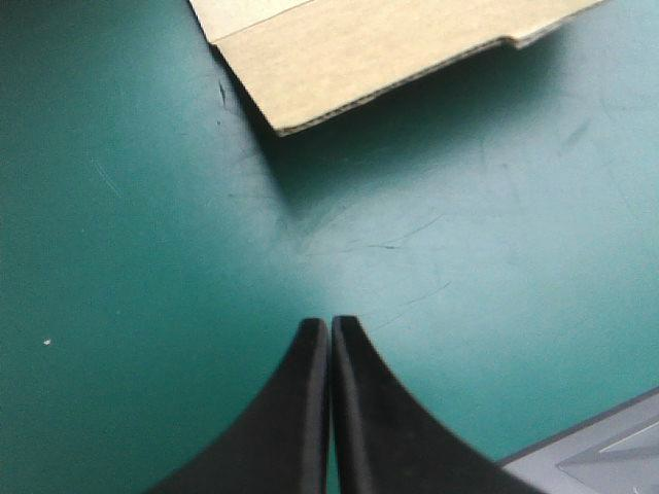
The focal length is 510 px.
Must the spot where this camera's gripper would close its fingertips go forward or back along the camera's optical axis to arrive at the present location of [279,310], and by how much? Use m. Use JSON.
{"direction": "forward", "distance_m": 0.073}

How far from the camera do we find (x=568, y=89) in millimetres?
211

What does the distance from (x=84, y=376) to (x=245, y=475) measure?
0.15m

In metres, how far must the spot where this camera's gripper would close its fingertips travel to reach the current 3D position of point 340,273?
0.08

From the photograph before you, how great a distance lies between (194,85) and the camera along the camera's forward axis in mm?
202

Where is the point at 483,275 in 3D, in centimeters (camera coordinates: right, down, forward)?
(6.2, 2.1, 20.0)

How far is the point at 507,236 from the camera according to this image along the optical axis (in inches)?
7.95

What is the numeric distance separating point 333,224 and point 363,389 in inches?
4.62

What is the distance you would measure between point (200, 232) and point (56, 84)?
0.08 m

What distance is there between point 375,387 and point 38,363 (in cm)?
15.3

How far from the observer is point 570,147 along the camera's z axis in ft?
0.68

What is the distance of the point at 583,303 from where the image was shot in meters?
0.20

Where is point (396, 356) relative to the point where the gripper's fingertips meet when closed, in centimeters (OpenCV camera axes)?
(2.6, 2.0, 7.4)

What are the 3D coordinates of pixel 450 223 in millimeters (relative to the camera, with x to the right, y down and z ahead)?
(49, 1, 201)

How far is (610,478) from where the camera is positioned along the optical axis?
19.5cm

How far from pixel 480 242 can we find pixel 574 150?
0.179 feet

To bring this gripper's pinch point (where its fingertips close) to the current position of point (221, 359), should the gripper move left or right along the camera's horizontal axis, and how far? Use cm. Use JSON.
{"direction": "left", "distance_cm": 4.0}

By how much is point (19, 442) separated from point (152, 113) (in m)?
0.13

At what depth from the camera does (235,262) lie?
0.19 meters

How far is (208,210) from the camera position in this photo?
196 mm

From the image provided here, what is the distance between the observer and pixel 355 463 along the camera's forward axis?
0.06 m

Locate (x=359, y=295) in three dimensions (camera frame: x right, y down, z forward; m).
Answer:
(0.013, 0.029, 0.196)
